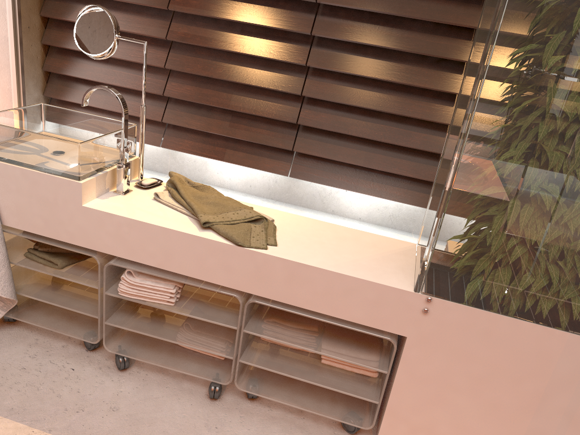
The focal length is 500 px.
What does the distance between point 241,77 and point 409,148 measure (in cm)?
121

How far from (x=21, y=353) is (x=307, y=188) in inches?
89.8

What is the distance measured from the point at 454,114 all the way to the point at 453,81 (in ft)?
5.58

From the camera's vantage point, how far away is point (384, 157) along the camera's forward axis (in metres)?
3.33

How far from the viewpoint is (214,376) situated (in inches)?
69.1

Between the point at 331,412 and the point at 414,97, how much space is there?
2145mm

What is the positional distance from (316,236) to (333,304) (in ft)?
0.86

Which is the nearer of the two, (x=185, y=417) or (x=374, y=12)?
(x=185, y=417)

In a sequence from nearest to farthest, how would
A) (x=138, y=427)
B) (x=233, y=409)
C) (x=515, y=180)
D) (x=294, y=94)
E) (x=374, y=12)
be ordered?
(x=515, y=180) → (x=138, y=427) → (x=233, y=409) → (x=374, y=12) → (x=294, y=94)

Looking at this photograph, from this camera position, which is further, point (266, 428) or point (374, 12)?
point (374, 12)

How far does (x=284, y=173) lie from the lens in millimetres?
3507

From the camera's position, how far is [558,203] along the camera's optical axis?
1.24m

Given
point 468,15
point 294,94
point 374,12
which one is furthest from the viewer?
point 294,94

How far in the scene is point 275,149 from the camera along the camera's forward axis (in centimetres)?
354

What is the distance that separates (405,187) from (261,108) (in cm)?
111

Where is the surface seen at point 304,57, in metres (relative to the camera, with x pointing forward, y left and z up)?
(3.21, -0.09, 1.02)

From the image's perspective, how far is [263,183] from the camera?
3765mm

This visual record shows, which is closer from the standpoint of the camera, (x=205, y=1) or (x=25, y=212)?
(x=25, y=212)

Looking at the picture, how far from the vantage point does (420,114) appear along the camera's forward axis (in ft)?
10.3

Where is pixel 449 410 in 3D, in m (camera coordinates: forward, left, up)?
(1.54, -0.49, -0.59)

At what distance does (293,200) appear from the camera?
3.75 meters

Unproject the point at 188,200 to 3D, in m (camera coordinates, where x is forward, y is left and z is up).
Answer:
(1.69, 0.34, 0.06)

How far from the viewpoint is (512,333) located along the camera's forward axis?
1.40 m
